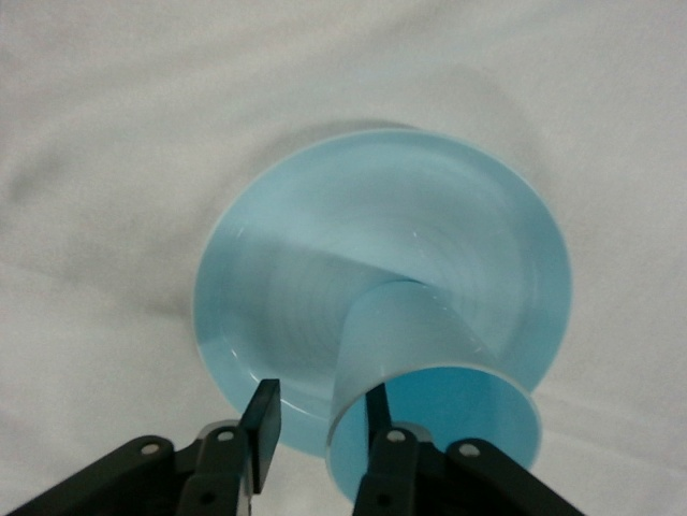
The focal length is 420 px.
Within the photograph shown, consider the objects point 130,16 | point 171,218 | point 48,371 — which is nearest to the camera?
point 130,16

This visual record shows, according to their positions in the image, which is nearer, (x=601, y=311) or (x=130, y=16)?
(x=130, y=16)

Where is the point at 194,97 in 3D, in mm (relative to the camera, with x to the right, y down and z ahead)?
(-65, -71, 178)

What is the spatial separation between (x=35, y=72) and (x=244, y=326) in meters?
0.14

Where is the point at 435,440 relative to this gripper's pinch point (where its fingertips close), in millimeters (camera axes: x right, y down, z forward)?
(50, 18, 23)

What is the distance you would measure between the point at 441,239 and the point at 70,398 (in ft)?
0.74

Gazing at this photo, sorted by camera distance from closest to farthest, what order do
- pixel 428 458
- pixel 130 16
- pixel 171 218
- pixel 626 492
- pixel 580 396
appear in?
1. pixel 428 458
2. pixel 130 16
3. pixel 171 218
4. pixel 580 396
5. pixel 626 492

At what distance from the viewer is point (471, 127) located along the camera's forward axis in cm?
18.8

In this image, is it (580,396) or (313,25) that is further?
(580,396)

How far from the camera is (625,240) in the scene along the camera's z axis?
21.3cm

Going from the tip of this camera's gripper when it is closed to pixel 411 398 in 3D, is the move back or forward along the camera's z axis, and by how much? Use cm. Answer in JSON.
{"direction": "forward", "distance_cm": 4.7}

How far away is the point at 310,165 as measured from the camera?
0.617ft

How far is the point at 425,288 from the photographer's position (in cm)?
21.3

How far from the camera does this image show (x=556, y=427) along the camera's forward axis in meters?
0.26

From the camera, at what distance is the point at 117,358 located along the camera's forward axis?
22.6 cm

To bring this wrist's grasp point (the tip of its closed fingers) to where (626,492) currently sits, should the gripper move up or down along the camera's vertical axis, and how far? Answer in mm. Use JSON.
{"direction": "down", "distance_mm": 97}

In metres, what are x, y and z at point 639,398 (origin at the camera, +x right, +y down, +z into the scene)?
(0.180, 0.084, 0.254)

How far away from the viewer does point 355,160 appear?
7.39 inches

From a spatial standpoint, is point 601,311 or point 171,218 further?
point 601,311

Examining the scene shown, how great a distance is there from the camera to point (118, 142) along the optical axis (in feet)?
0.60

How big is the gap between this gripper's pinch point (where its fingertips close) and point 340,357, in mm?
28

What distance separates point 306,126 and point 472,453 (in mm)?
143

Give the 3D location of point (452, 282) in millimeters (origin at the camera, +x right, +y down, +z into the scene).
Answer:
(54, 10, 214)

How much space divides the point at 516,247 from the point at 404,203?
0.06 meters

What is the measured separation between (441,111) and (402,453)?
0.466ft

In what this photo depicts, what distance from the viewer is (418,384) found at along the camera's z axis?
216 mm

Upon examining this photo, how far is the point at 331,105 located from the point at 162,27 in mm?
74
